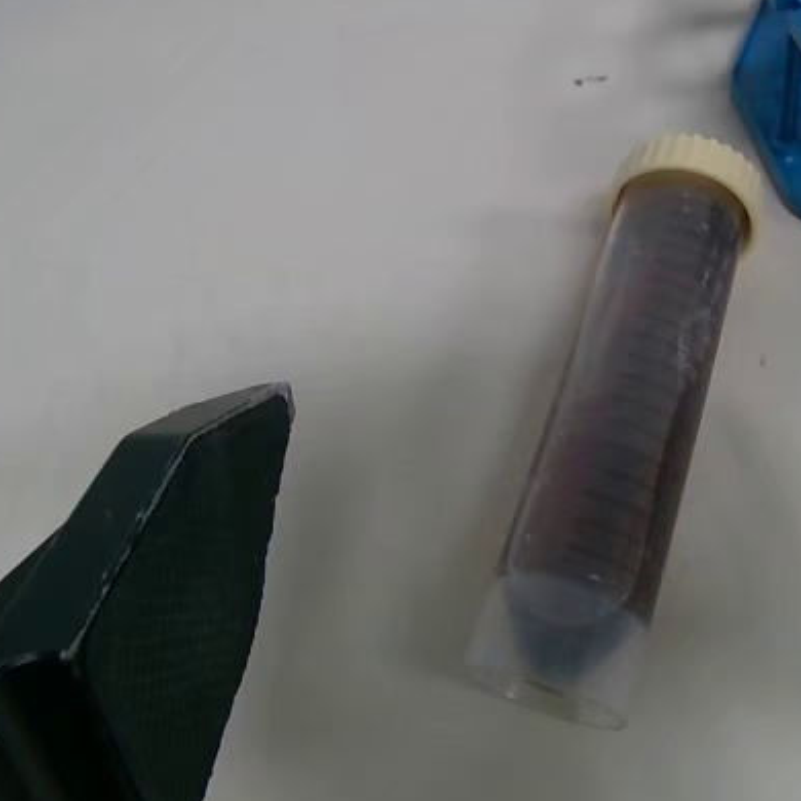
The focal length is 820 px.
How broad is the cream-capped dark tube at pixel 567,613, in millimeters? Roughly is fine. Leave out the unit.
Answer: 25
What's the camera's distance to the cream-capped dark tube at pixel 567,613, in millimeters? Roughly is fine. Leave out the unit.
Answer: 122
